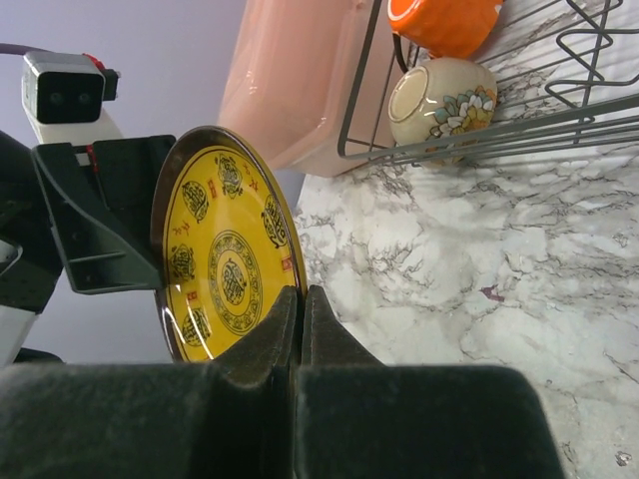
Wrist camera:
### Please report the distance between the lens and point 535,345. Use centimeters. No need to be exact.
About 31 cm.

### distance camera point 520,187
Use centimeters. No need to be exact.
About 35 cm.

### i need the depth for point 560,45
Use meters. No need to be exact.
About 0.34 m.

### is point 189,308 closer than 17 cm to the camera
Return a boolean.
False

